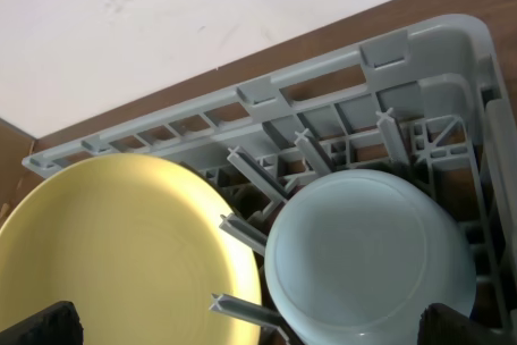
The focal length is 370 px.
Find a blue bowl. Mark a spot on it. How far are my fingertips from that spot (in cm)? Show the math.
Where the fingertips would meet: at (241, 325), depth ~ 9.5 cm
Blue bowl: at (367, 268), depth ~ 18.1 cm
Ahead = object depth - fingertip depth = 18.1 - 9.5 = 8.6 cm
Right of the fingertips ~ 6.2 cm
Down from the fingertips ~ 0.2 cm
Straight-line distance = sqrt(ahead**2 + right**2 + down**2) = sqrt(8.6**2 + 6.2**2 + 0.2**2) = 10.6 cm
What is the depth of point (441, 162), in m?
0.271
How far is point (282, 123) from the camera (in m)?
0.310
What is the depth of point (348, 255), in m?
0.188
